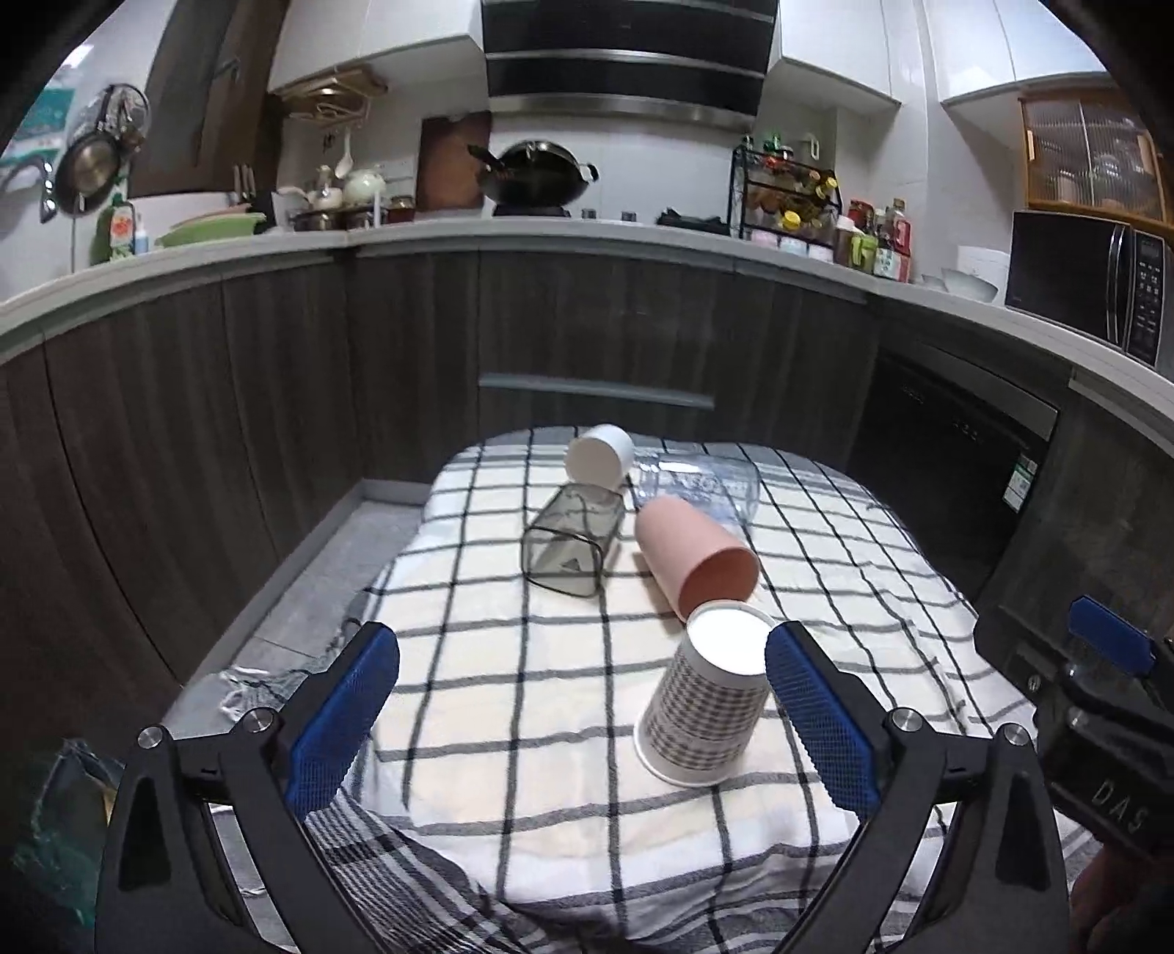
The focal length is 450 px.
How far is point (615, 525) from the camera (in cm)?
38.8
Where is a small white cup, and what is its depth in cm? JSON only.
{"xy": [598, 456], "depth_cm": 48.9}
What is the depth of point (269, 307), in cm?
73.0
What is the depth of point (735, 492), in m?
0.435
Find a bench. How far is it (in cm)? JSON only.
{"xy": [513, 734], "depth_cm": 24.4}
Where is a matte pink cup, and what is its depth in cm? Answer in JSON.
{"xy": [693, 555], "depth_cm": 31.6}
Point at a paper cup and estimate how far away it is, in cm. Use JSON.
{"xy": [701, 701], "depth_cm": 19.5}
